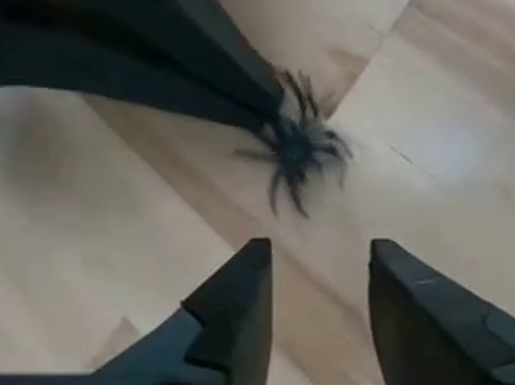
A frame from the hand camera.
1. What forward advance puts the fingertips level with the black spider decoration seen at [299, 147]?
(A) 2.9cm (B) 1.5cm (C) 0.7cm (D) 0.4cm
A
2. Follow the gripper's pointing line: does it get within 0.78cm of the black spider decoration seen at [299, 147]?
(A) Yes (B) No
B
